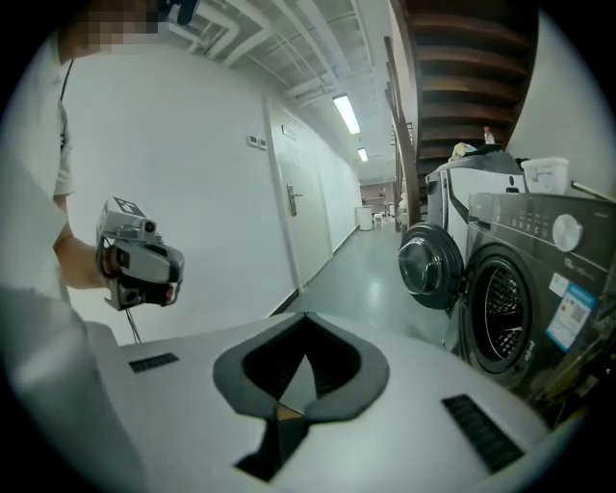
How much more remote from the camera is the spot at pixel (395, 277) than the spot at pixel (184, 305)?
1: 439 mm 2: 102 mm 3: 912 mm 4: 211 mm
3
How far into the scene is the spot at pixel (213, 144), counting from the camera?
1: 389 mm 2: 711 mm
2
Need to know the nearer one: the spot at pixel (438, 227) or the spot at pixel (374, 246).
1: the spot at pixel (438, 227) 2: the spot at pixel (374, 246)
1
